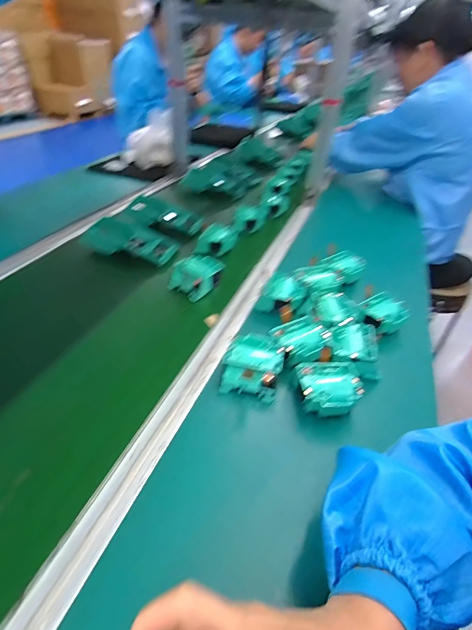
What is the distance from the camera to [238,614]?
17.4cm

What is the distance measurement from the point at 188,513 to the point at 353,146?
110.3cm

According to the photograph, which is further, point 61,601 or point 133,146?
point 133,146

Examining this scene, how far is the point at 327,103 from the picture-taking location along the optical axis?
3.081 ft

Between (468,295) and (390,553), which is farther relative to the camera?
(468,295)

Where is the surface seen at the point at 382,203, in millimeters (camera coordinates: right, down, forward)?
(493, -376, 1178)

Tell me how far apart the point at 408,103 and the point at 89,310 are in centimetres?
99.7

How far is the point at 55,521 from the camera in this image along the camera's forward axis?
724mm

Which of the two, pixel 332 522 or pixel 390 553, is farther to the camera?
pixel 332 522

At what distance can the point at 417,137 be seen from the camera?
3.195 ft

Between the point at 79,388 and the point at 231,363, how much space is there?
536 millimetres

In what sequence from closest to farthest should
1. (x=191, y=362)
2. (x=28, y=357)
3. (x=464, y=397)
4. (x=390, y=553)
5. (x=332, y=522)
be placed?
(x=390, y=553) → (x=332, y=522) → (x=191, y=362) → (x=28, y=357) → (x=464, y=397)

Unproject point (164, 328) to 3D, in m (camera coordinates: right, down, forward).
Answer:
(-0.178, 0.033, 0.875)

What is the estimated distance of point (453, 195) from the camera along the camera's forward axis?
3.287 feet

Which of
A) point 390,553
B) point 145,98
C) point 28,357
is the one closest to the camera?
point 390,553

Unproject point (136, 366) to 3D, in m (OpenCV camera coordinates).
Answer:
(-0.250, 0.128, 0.881)

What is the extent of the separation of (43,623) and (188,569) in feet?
0.487

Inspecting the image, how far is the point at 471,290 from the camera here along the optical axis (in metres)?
1.166

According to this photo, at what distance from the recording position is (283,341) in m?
0.503

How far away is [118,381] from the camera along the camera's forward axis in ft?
2.851

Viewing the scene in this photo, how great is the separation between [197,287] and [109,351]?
1.191ft

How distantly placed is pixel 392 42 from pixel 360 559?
139.0 cm

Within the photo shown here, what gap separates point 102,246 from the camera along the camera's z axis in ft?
2.357
